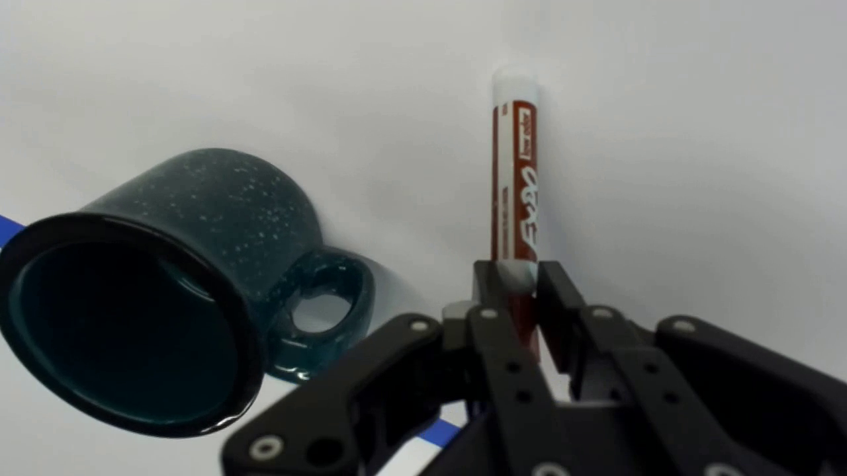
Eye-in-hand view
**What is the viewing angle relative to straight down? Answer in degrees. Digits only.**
28

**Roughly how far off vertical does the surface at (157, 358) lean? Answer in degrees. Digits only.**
4

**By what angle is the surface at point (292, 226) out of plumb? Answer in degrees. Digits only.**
1

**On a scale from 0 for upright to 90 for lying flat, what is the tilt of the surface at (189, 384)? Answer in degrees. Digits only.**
7

